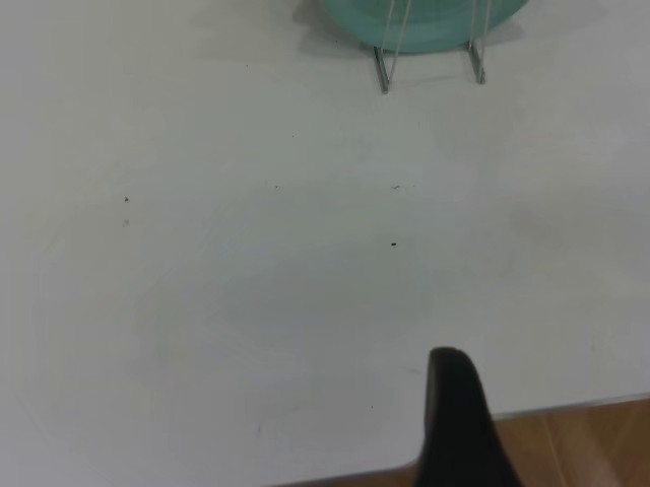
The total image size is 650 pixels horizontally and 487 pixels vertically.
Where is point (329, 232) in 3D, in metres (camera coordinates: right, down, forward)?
(-0.002, -0.014, 0.485)

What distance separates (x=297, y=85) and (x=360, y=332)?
233 millimetres

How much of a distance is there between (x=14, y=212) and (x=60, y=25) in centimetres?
19.8

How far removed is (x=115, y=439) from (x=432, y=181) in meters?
0.303

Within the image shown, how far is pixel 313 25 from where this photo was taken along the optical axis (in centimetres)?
57.9

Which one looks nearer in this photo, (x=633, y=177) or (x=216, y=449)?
(x=216, y=449)

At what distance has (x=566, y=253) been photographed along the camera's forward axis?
0.475 meters

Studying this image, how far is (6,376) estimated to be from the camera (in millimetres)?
439

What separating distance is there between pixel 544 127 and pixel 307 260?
0.763ft

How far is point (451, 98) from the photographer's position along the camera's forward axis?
0.540m

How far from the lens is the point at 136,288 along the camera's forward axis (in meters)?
0.466

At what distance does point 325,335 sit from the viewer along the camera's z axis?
17.67 inches

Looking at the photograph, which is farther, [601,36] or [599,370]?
[601,36]

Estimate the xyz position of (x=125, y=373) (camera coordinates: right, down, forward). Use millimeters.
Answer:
(-145, 86, 439)

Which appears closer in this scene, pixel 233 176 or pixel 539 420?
pixel 539 420

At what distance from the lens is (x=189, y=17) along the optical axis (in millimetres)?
585

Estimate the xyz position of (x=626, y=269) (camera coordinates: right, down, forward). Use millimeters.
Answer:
(219, 14, 469)

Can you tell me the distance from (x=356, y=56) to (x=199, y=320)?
27.8cm

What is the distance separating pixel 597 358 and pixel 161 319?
31.1cm

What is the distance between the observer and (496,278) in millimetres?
467

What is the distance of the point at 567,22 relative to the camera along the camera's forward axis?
57.6cm
